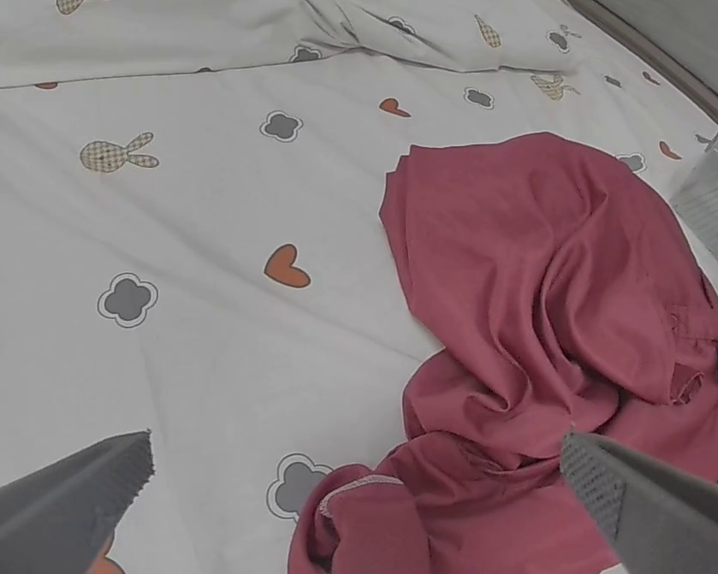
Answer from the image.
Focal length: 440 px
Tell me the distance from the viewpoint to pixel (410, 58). Depth: 57.3 centimetres.
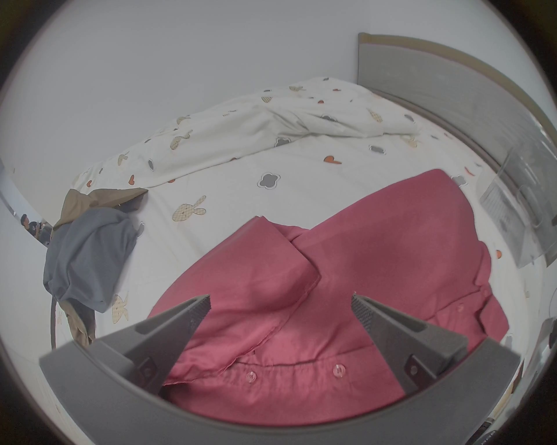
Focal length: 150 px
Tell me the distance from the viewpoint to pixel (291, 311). Depth: 14.8 centimetres.
